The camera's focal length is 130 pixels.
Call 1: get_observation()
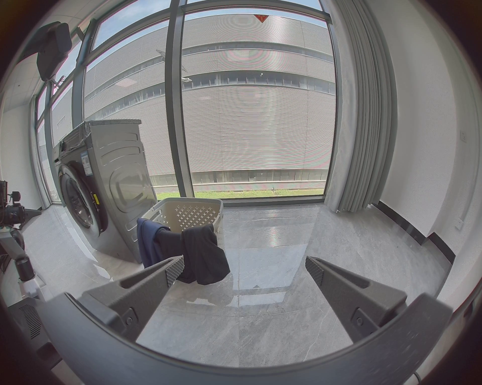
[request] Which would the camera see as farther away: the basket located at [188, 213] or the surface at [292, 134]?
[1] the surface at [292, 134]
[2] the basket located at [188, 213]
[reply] [1] the surface at [292, 134]
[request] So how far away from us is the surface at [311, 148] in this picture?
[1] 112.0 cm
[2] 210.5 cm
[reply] [1] 112.0 cm
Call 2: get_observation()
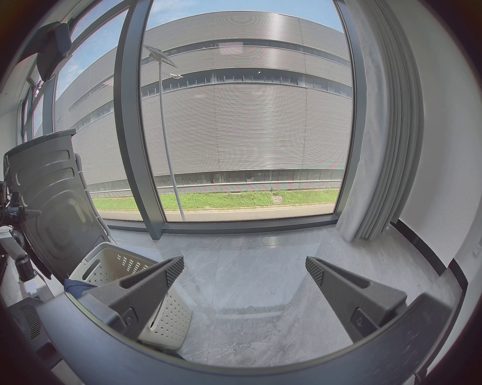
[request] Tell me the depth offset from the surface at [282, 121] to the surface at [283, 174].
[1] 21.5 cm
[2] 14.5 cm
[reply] [2] 14.5 cm
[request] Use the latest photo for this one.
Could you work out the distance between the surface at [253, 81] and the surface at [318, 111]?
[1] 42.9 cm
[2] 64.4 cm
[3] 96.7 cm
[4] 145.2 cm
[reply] [1] 42.9 cm
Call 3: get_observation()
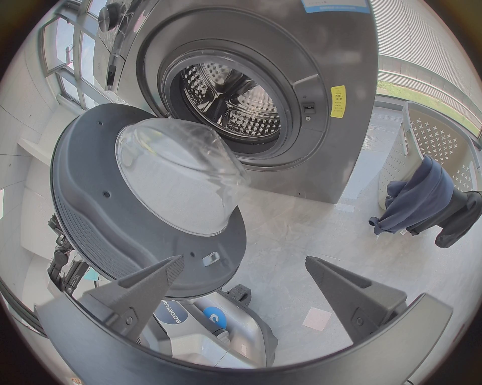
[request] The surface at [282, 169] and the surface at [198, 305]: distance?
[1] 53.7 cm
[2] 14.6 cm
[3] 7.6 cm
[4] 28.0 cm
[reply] [1] 53.7 cm
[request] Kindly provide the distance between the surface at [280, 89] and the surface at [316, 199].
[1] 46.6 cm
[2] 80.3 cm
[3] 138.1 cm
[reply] [1] 46.6 cm
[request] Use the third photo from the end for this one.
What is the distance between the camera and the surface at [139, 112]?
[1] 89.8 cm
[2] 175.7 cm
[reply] [1] 89.8 cm
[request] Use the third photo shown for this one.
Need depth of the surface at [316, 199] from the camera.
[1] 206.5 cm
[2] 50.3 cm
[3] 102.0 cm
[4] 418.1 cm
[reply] [2] 50.3 cm
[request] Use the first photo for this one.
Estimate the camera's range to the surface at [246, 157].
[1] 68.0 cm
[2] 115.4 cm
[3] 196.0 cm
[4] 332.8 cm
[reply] [2] 115.4 cm
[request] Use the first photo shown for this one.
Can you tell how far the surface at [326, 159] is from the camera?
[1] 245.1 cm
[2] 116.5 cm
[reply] [2] 116.5 cm
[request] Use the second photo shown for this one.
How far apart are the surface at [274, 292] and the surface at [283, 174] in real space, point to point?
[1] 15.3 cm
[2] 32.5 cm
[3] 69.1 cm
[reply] [3] 69.1 cm
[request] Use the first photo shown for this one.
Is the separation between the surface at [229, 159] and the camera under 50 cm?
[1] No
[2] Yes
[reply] [1] No
